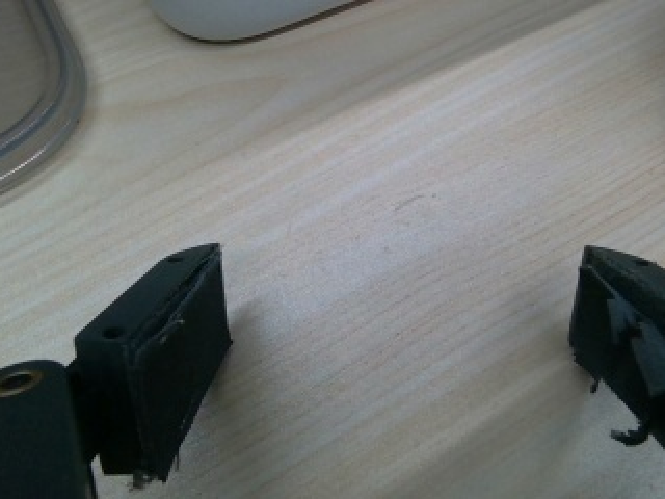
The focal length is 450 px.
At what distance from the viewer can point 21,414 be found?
0.057m

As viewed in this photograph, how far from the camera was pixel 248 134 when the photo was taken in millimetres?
133

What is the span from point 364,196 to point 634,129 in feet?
0.272

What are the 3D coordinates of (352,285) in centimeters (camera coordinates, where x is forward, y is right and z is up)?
(10.9, 0.5, -0.9)

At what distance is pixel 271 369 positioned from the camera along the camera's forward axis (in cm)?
10.1

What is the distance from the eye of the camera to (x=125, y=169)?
0.425 feet

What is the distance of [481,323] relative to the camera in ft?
0.335

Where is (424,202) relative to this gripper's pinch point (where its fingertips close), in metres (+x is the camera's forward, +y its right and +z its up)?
(0.006, 0.008, 0.020)

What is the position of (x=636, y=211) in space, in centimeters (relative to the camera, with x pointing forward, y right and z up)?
(11.4, 8.0, 1.0)

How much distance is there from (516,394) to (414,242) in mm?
42

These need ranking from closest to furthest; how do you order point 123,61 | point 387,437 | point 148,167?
point 387,437 < point 148,167 < point 123,61

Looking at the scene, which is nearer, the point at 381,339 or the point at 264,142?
the point at 381,339

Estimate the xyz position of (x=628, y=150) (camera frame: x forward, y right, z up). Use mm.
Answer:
(123, 85, 28)

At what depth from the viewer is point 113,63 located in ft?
0.493

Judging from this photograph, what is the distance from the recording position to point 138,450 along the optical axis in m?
0.062

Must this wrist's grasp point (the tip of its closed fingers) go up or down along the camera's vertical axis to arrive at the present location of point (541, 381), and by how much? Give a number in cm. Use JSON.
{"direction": "down", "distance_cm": 2.1}

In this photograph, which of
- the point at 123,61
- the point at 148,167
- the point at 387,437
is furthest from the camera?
the point at 123,61

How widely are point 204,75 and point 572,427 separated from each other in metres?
0.140

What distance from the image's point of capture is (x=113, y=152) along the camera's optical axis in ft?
0.435

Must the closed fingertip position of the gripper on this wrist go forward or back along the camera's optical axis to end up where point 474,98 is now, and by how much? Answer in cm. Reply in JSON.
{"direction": "forward", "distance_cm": 2.2}

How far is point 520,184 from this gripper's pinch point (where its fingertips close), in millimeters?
43

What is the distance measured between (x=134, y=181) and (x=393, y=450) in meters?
0.097

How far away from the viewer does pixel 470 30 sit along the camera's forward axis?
150mm

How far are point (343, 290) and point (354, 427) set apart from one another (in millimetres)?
31

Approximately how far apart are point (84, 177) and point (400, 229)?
3.48 inches

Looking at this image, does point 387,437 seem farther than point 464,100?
No

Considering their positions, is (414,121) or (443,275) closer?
(443,275)
